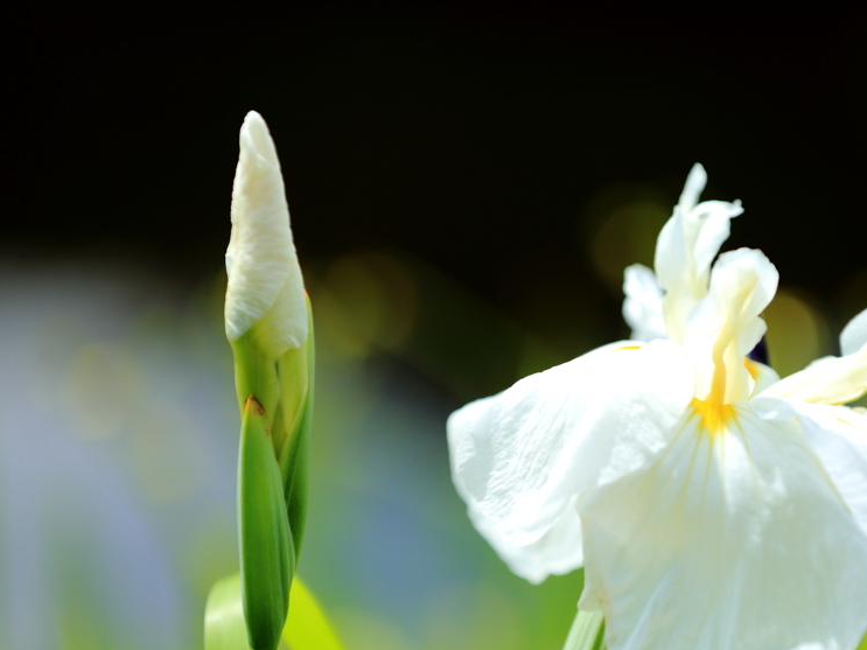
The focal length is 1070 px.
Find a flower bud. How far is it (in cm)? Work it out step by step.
Position in the image: (261, 250)
Edge pixels: (252, 111), (272, 357)
Size in pixels = sqrt((272 - 252)^2 + (357 - 111)^2) = 247 px
Real size ≈ 5.6 cm
Depth = focal length * real size / size in pixels = 1070 * 5.6 / 247 = 24.3 cm
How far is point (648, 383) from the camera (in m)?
0.251
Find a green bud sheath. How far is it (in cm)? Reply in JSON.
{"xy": [261, 536], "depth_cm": 23.3}
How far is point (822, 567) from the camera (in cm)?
23.1
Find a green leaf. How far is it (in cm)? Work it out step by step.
Position in the image: (298, 433)
Edge pixels: (295, 557), (309, 308)
Size in pixels = sqrt((309 - 295)^2 + (557 - 308)^2) = 249 px
Real size ≈ 5.8 cm
Depth = focal length * real size / size in pixels = 1070 * 5.8 / 249 = 24.9 cm
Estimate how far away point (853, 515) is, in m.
0.235
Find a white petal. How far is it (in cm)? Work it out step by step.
Position in the image: (727, 565)
Edge pixels: (605, 617), (846, 510)
Size in pixels = sqrt((846 - 605)^2 + (617 - 510)^2) = 264 px
Real size ≈ 5.7 cm
Depth = focal length * real size / size in pixels = 1070 * 5.7 / 264 = 23.1 cm
